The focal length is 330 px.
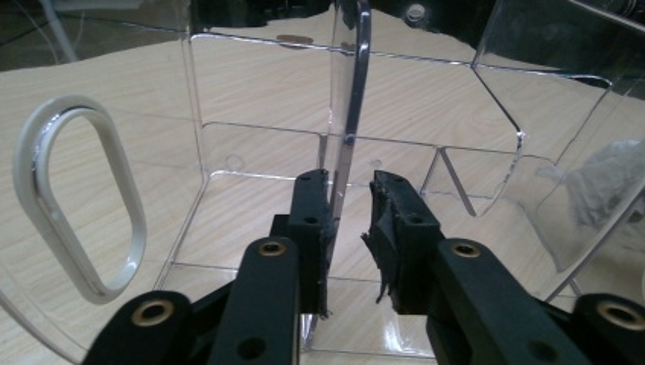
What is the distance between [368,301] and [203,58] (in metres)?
0.34

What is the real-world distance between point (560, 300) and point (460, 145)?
0.487 ft

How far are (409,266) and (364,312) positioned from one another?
109mm

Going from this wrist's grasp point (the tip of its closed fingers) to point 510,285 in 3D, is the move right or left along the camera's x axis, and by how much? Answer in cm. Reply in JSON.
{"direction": "right", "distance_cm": 2.3}

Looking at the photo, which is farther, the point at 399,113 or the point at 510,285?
the point at 399,113

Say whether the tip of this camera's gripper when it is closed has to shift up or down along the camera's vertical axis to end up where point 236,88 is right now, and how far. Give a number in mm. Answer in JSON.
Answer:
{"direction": "up", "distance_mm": 104}

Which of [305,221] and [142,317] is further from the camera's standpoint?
[305,221]

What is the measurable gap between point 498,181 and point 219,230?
209 millimetres

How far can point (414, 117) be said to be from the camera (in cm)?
32.9

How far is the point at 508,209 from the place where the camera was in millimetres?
244

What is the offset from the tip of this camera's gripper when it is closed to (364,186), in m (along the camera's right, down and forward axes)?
(0.022, -0.005, 0.134)

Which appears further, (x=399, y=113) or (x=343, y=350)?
(x=399, y=113)

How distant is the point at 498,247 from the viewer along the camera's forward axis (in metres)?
0.21

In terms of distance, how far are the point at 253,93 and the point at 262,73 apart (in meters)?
0.05

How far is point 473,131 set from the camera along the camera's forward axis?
32.0 centimetres

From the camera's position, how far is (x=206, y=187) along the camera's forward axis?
232mm

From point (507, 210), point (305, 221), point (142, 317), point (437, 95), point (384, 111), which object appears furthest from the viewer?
point (437, 95)

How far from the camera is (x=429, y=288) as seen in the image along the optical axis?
0.07m

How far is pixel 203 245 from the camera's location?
0.20 metres

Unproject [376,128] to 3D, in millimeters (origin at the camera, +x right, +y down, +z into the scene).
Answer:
(50, -50, 307)

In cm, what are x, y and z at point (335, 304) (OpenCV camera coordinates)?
(0.7, 6.5, 17.6)

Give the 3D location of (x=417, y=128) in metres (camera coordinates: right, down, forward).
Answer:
(0.091, -0.052, 0.315)

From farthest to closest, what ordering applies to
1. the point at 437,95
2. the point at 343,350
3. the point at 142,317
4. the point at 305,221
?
the point at 437,95, the point at 343,350, the point at 305,221, the point at 142,317

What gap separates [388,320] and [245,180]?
135 millimetres

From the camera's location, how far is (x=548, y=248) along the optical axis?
218 millimetres

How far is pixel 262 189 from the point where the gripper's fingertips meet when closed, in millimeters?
132

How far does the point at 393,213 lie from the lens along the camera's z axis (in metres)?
0.09
